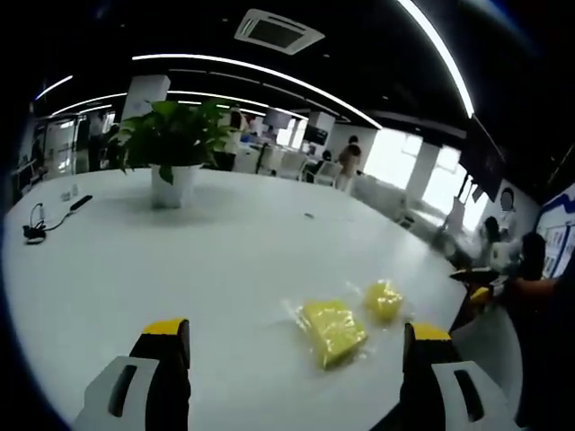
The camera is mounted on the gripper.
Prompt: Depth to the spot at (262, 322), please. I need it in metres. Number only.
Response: 0.252

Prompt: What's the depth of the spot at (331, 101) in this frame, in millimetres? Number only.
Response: 4474

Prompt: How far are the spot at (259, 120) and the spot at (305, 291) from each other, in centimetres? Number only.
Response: 706.7

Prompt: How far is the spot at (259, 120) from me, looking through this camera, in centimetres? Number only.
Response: 588.2

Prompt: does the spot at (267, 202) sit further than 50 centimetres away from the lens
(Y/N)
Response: Y

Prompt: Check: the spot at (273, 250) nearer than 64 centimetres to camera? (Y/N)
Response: Y

